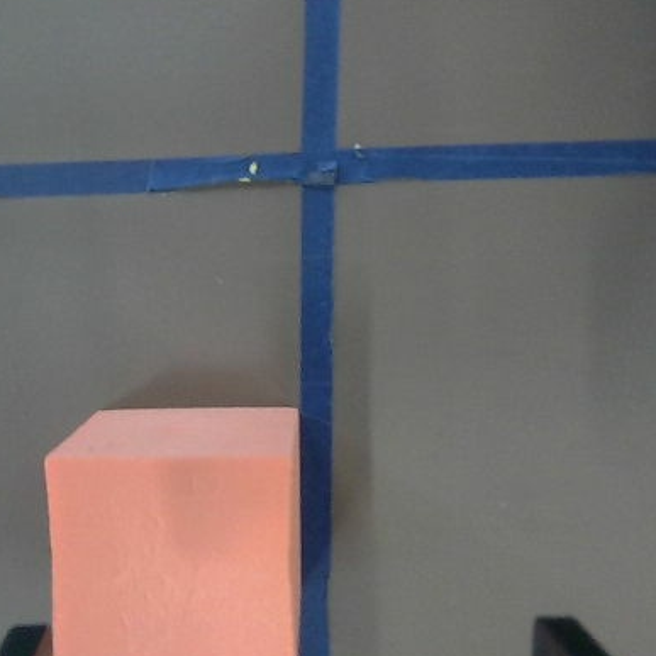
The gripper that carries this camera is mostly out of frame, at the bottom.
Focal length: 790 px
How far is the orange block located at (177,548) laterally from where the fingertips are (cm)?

2.4 cm left.

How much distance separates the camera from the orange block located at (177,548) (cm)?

18.7 cm.

